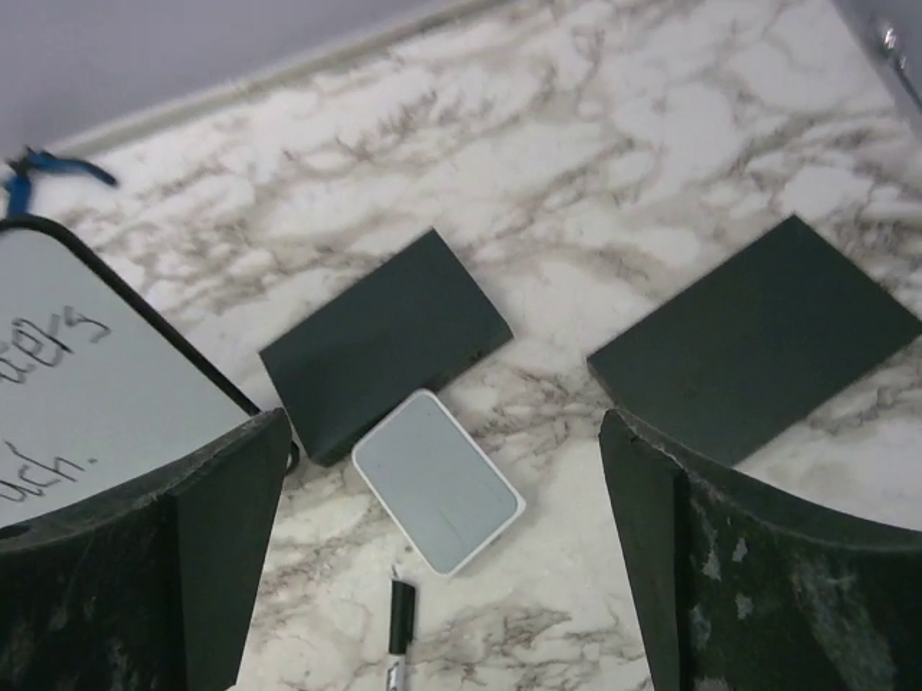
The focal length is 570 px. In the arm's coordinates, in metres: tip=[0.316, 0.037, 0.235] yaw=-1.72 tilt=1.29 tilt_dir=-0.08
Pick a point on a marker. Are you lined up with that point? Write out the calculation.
Marker: pixel (401, 590)
Where the gripper would land if lowered vertically: (550, 518)
Gap right in the picture ≈ -0.092 m
Gap up in the picture ≈ -0.040 m
Picture right, in the arm's axes = (cos(yaw), sin(yaw)) = (cos(-1.72), sin(-1.72)) = (-0.149, -0.989)
Picture up, in the arm's axes = (-sin(yaw), cos(yaw)) = (0.989, -0.149)
Move = gap right × picture right + gap up × picture up = -0.092 × (-0.149, -0.989) + (-0.040) × (0.989, -0.149) = (-0.026, 0.097) m
Goal = tip + move = (0.316, 0.037) + (-0.026, 0.097) = (0.290, 0.134) m
Length of the move = √((-0.026)² + 0.097²) = 0.100 m
Lined up (within 0.02 m)? 0.100 ≥ 0.02, so no
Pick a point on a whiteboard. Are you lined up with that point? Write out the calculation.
Whiteboard: pixel (104, 403)
Where the gripper would land if lowered vertically: (550, 518)
Gap right in the picture ≈ -0.224 m
Gap up in the picture ≈ 0.055 m
Picture right, in the arm's axes = (cos(yaw), sin(yaw)) = (cos(-1.72), sin(-1.72)) = (-0.149, -0.989)
Picture up, in the arm's axes = (-sin(yaw), cos(yaw)) = (0.989, -0.149)
Move = gap right × picture right + gap up × picture up = -0.224 × (-0.149, -0.989) + 0.055 × (0.989, -0.149) = (0.088, 0.213) m
Goal = tip + move = (0.316, 0.037) + (0.088, 0.213) = (0.404, 0.250) m
Length of the move = √(0.088² + 0.213²) = 0.230 m
Lined up (within 0.02 m)? 0.230 ≥ 0.02, so no
